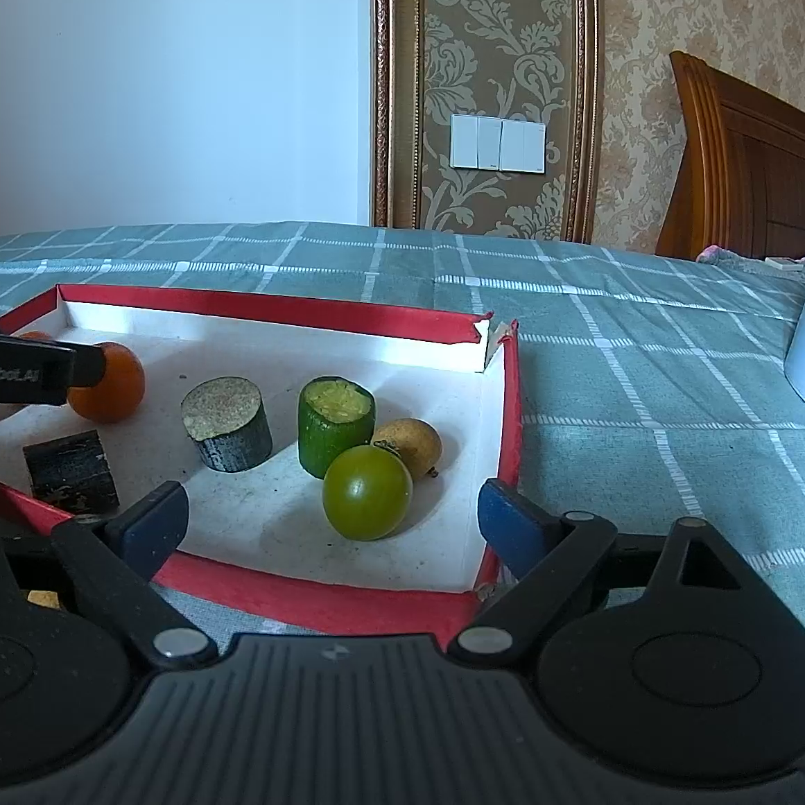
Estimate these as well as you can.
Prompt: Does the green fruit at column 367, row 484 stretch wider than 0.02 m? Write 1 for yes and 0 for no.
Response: 1

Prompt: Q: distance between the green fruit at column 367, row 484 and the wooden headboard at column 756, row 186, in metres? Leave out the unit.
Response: 1.179

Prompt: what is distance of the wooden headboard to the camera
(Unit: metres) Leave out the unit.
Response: 0.796

